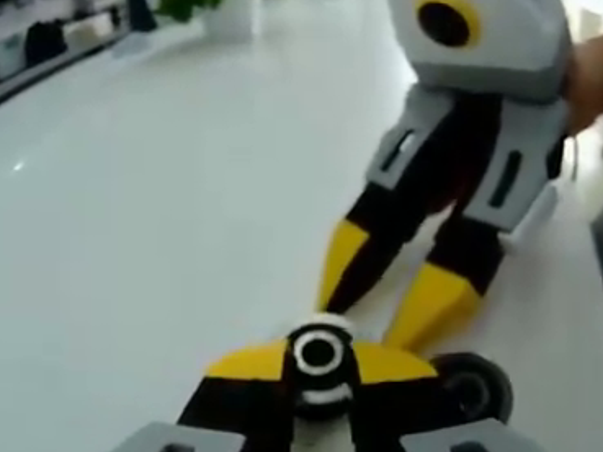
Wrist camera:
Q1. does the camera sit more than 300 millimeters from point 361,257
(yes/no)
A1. No

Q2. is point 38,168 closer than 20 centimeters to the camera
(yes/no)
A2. No

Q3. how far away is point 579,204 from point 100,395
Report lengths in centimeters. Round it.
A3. approx 32 centimeters

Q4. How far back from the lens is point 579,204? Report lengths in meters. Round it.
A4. The camera is 0.20 meters from point 579,204.

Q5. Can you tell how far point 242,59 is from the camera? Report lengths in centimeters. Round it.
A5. Somewhere near 54 centimeters.

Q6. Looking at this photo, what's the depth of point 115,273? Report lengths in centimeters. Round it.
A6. About 19 centimeters.

